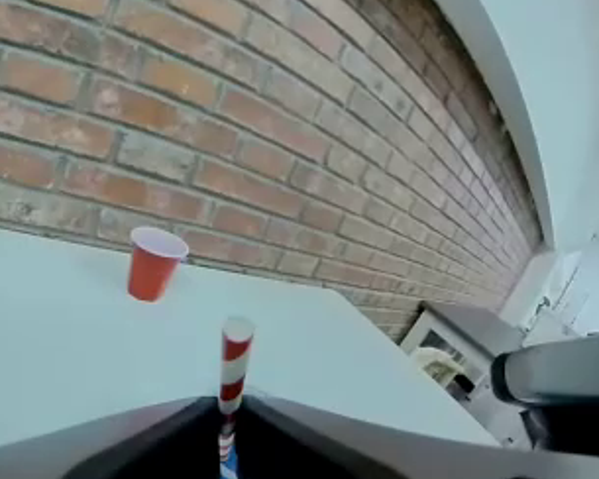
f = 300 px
distance from camera to point x=154, y=391: 22.8 centimeters
point x=107, y=61 camera depth: 30.8 centimeters
point x=197, y=163–point x=59, y=214 distance: 22.8 centimeters
point x=205, y=122 z distance from camera: 42.8 centimeters
range point x=154, y=391 to point x=107, y=61: 40.9 centimeters
more distant: point x=59, y=214 or point x=197, y=163: point x=197, y=163
range to point x=488, y=216: 126.6 centimeters
point x=116, y=258 camera range: 39.5 centimeters
